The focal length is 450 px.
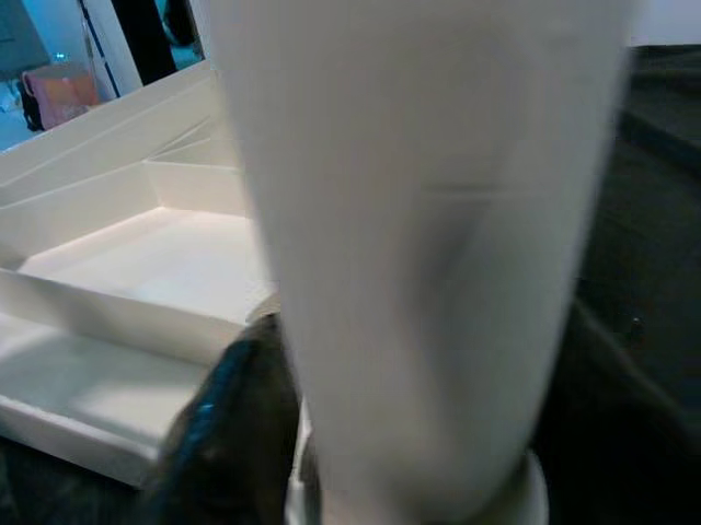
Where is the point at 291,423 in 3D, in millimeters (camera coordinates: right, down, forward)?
(-9, 27, 71)

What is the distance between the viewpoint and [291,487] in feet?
0.251

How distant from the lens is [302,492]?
7.9 centimetres

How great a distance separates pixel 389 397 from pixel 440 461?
0.037 ft

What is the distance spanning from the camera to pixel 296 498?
0.256ft

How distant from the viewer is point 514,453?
6.1 cm

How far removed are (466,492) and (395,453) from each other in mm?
12

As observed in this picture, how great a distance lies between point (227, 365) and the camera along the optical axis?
7.0cm

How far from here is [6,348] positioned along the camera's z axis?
218mm

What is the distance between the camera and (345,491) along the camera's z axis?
6.5 cm

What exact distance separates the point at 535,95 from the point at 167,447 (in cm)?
6.6

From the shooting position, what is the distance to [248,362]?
0.069 meters

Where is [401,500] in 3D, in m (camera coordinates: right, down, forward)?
(0.007, 0.033, 0.061)

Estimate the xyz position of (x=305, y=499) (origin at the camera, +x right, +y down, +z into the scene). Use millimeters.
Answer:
(-8, 45, 81)

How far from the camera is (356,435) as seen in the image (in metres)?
0.059
